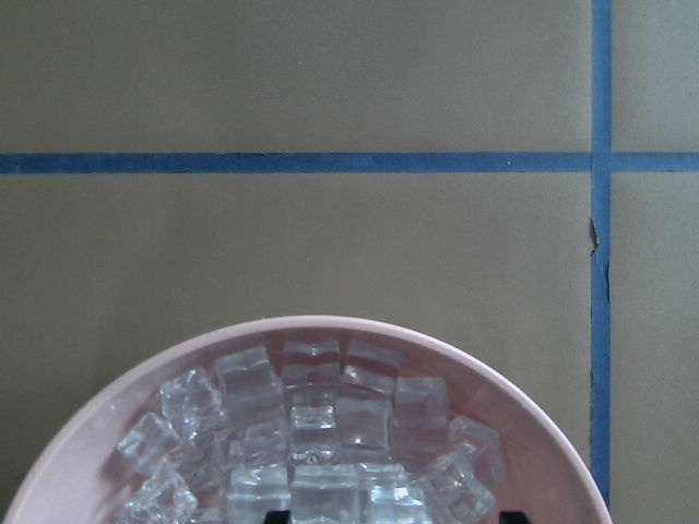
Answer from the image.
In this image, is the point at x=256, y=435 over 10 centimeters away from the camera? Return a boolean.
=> true
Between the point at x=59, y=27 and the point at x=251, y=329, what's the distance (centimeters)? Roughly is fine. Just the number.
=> 20
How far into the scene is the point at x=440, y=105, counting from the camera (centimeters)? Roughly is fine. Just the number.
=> 25
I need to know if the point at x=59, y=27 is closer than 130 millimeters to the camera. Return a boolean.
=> false
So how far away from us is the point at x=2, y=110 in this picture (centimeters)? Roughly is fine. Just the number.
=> 25
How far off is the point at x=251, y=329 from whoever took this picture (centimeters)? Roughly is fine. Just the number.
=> 15
